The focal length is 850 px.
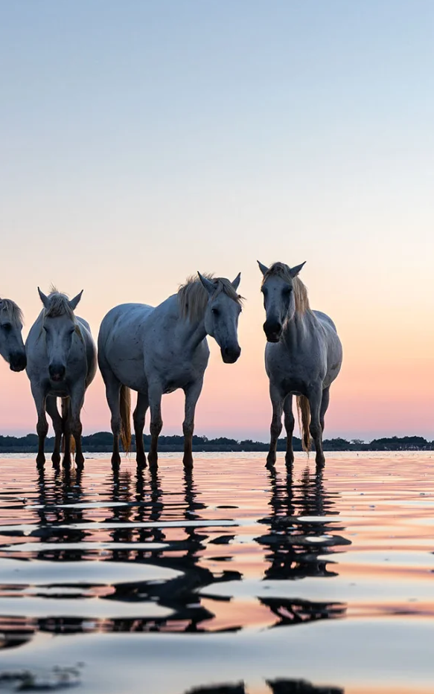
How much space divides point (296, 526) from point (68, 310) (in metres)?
8.09

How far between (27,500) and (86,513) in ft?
4.37

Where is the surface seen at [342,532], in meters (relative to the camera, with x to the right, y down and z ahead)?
(0.71, 1.05, 4.82)

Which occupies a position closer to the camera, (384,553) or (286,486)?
(384,553)

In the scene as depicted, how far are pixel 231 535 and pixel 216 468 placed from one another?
10277 mm

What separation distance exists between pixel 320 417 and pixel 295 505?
9738 mm

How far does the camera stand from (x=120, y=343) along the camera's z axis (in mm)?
13895

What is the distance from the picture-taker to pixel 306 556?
3861 mm

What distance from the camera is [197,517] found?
568 cm

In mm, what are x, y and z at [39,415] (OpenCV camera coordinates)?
(-2818, 1085, 13556)

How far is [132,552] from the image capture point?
407 cm

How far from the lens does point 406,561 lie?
379 centimetres

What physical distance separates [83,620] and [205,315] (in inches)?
365

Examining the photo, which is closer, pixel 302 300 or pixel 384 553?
pixel 384 553

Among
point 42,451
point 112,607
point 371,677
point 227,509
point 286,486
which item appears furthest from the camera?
point 42,451

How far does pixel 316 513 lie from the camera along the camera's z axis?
5.90 metres

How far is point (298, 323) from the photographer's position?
12977mm

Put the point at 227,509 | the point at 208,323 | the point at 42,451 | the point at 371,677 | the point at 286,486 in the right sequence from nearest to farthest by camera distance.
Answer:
the point at 371,677 < the point at 227,509 < the point at 286,486 < the point at 208,323 < the point at 42,451

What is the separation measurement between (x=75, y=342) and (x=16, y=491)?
5033 millimetres

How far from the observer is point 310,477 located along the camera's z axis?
1098cm

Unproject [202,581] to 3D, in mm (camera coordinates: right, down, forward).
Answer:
(-56, 878, 3198)

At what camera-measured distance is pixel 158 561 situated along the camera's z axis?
12.3 ft

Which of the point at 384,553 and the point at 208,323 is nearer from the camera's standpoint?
the point at 384,553
